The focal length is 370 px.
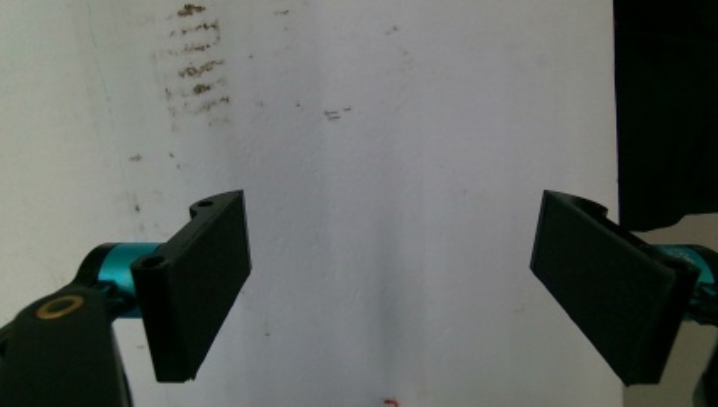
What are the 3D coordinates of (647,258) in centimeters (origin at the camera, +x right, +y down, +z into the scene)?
(5.5, 1.0, 6.9)

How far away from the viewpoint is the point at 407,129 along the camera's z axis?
0.21 meters

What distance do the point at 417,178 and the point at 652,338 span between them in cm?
15.7

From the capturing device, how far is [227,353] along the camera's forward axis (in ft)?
0.80

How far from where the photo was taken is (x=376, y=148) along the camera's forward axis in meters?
0.22

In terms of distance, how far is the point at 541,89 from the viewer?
20.7cm

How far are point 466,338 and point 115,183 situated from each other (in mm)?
243

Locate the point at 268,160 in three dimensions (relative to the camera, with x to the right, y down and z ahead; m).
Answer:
(-0.055, -0.026, 0.224)

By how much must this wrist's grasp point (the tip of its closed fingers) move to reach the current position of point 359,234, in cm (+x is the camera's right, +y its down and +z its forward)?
(-0.9, 1.2, 11.3)

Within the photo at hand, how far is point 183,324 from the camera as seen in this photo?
0.230ft

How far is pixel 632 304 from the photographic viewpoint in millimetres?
72

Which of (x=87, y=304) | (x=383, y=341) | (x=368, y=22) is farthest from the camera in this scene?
(x=383, y=341)

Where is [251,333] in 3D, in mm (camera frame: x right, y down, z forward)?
(-71, 85, 241)

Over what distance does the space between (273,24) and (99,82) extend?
0.377 feet

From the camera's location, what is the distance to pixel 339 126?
218 millimetres

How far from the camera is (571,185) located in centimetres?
21.3

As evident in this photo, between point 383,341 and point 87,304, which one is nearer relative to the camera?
point 87,304

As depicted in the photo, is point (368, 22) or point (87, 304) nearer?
point (87, 304)

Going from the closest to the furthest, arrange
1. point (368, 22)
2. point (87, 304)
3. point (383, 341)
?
point (87, 304), point (368, 22), point (383, 341)

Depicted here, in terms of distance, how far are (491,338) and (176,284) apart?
0.21 meters

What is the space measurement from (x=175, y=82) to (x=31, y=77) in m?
0.09

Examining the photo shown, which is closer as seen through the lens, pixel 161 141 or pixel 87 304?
pixel 87 304

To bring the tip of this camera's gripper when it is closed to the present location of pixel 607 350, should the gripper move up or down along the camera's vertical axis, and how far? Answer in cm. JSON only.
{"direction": "down", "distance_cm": 2.4}

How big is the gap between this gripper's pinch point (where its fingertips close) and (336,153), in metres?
0.12

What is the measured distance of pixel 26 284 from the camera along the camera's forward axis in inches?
9.76

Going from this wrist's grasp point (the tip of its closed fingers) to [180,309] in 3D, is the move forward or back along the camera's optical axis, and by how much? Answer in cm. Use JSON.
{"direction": "back", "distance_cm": 4.5}

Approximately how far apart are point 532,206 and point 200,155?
0.20 metres
